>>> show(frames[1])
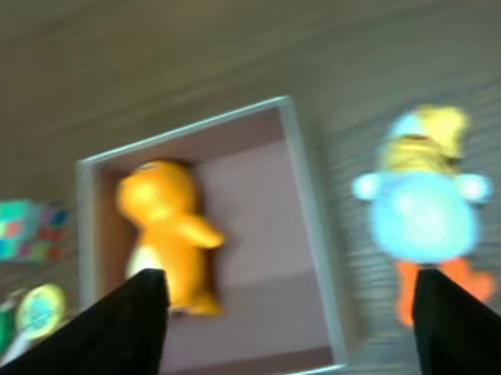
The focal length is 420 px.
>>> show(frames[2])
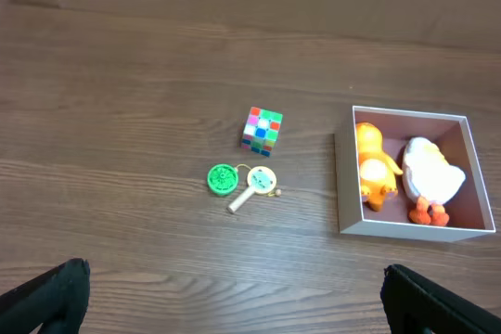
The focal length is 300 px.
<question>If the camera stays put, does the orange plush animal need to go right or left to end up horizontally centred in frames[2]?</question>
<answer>Left</answer>
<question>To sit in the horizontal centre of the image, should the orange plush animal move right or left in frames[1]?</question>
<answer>Right</answer>
